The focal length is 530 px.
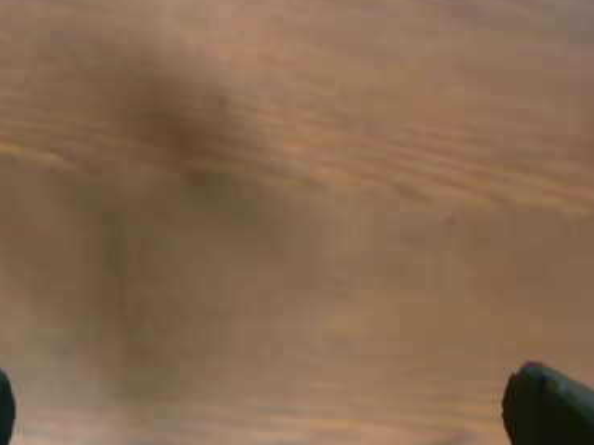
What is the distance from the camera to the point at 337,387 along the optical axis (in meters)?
0.374

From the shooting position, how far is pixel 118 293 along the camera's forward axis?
34.8cm

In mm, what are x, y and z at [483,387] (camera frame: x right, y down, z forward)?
(139, 124, 407)

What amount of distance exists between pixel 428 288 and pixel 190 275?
18.5cm

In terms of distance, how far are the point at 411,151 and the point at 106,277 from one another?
270mm

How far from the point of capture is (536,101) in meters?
0.520

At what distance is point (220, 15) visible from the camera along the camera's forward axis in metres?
0.444

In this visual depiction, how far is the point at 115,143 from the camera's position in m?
0.380

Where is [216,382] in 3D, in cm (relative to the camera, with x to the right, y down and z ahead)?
(-5.4, 10.6, 35.0)

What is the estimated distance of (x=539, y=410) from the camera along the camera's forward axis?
8.9 cm

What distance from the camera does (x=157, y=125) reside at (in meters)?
0.395

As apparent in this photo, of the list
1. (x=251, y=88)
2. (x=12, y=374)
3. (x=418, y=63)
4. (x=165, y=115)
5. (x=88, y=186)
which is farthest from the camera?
(x=418, y=63)

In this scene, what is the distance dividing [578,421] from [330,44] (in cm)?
43.3

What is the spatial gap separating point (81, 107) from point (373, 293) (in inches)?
10.24

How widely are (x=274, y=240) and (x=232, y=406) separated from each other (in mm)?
120

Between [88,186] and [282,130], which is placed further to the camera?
[282,130]

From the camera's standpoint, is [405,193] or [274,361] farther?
[405,193]

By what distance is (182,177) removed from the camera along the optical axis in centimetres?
38.8

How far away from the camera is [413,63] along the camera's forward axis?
49.0 centimetres

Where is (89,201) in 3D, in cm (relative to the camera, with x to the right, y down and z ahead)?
(-14.6, -1.5, 36.1)

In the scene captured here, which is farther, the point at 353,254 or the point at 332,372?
the point at 353,254

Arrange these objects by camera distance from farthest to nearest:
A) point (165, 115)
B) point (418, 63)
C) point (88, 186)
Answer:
point (418, 63)
point (165, 115)
point (88, 186)

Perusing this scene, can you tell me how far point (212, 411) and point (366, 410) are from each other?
0.355 ft
